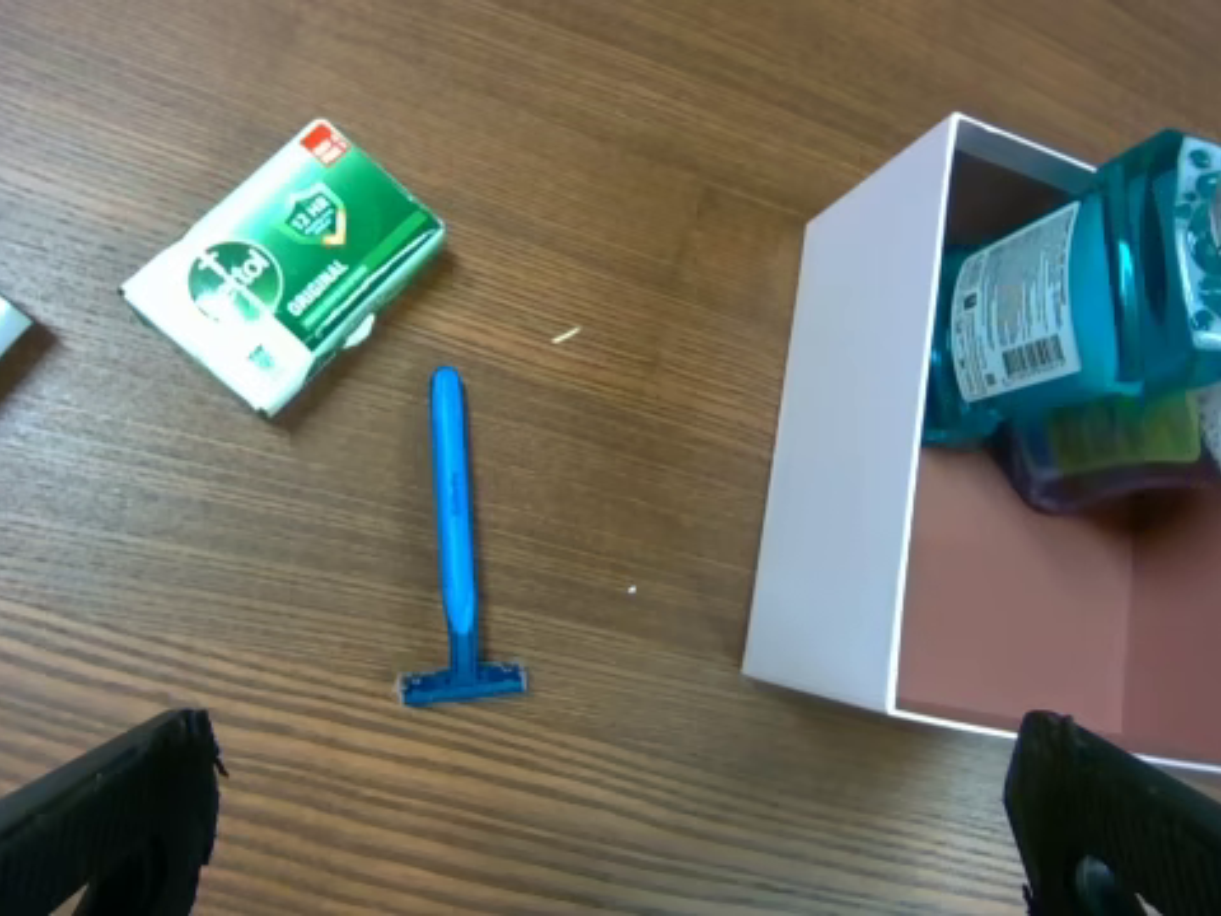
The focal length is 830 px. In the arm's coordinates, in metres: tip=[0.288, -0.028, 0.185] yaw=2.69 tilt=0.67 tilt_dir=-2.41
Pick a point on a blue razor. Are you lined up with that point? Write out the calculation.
Blue razor: at (476, 678)
Where the gripper would land if it went straight down: (449, 644)
Offset right in the picture ≈ 0.010 m
Offset up in the picture ≈ -0.012 m
Picture right, in the arm's axes = (cos(yaw), sin(yaw)) = (cos(2.69), sin(2.69)) = (-0.900, 0.436)
Picture up, in the arm's axes = (-sin(yaw), cos(yaw)) = (-0.436, -0.900)
Move = offset right × picture right + offset up × picture up = 0.010 × (-0.900, 0.436) + (-0.012) × (-0.436, -0.900) = (-0.004, 0.015) m
Goal = tip + move = (0.288, -0.028) + (-0.004, 0.015) = (0.284, -0.013) m
Distance to move = √((-0.004)² + 0.015²) = 0.016 m
Lined up (within 0.02 m)? 0.016 < 0.02, so yes
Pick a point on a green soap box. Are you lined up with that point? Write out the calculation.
Green soap box: at (291, 265)
Where the gripper would land if it went straight down: (449, 644)
Offset right in the picture ≈ -0.055 m
Offset up in the picture ≈ 0.118 m
Picture right, in the arm's axes = (cos(yaw), sin(yaw)) = (cos(2.69), sin(2.69)) = (-0.900, 0.436)
Picture up, in the arm's axes = (-sin(yaw), cos(yaw)) = (-0.436, -0.900)
Move = offset right × picture right + offset up × picture up = -0.055 × (-0.900, 0.436) + 0.118 × (-0.436, -0.900) = (-0.002, -0.130) m
Goal = tip + move = (0.288, -0.028) + (-0.002, -0.130) = (0.286, -0.158) m
Distance to move = √((-0.002)² + (-0.130)²) = 0.130 m
Lined up (within 0.02 m)? 0.130 ≥ 0.02, so no
